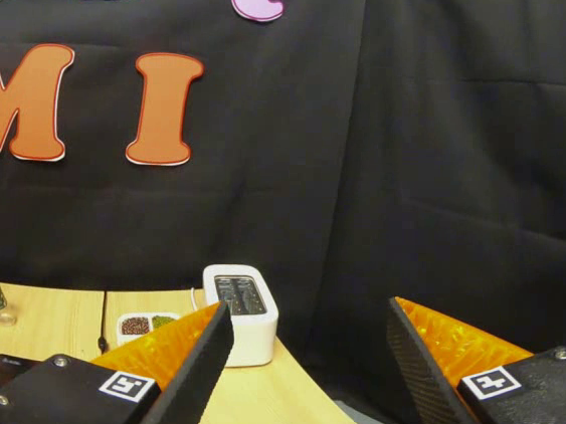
### need distance point <185, 74> to point <58, 148>
A. 0.352m
B. 0.182m
C. 0.680m
A.

### Can you tell how far point <205, 1> is from the camera?
A. 0.272m
B. 0.396m
C. 0.577m
D. 0.187m
C.

### Point <268, 29> vs point <234, 234>: is the first one nearer the camera?
A. Yes
B. No
A.

### Give me the range from the camera to point <185, 74>.
A. 0.634m
B. 1.122m
A.

### Give an estimate of the distance between point <234, 234> and point <268, 29>.
A. 0.615m
B. 1.143m
A.

### Depth of point <58, 148> from the viewer?
A. 0.414m
B. 0.583m
B.

### What distance is point <437, 276> from the camera at?
A. 0.721m
B. 1.564m
C. 3.392m
A.

### How much distance lies between point <455, 255> and point <205, 1>, point to point?
A. 1.279m
B. 1.809m
C. 0.904m
C.

